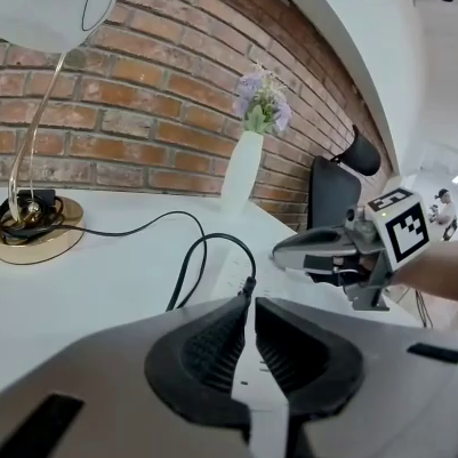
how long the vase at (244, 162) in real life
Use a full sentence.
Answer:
The longest measurement of the vase at (244, 162) is around 8.1 inches.
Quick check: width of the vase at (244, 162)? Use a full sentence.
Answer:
Side to side, the width of the vase at (244, 162) is about 2.7 inches.
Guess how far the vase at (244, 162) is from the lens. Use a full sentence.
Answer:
The distance from the camera to the vase at (244, 162) is 15.3 inches.
